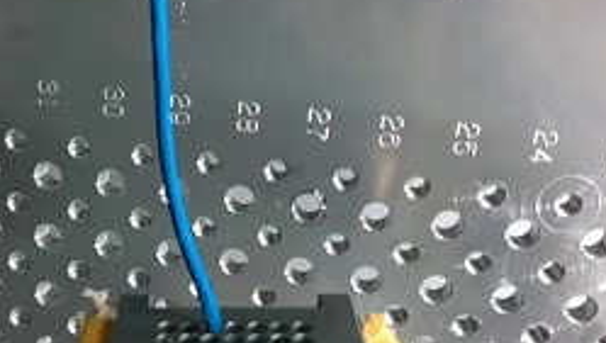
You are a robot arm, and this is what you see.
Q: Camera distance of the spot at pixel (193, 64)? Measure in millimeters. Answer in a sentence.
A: From the lens, the spot at pixel (193, 64) is about 208 millimeters away.
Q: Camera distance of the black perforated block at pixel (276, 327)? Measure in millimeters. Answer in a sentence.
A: From the lens, the black perforated block at pixel (276, 327) is about 117 millimeters away.
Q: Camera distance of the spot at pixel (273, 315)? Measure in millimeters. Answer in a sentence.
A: From the lens, the spot at pixel (273, 315) is about 121 millimeters away.
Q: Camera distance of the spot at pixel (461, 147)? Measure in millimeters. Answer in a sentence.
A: From the lens, the spot at pixel (461, 147) is about 208 millimeters away.
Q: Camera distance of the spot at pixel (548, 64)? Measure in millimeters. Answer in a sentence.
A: From the lens, the spot at pixel (548, 64) is about 202 millimeters away.
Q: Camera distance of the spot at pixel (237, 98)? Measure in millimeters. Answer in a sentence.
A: From the lens, the spot at pixel (237, 98) is about 209 millimeters away.
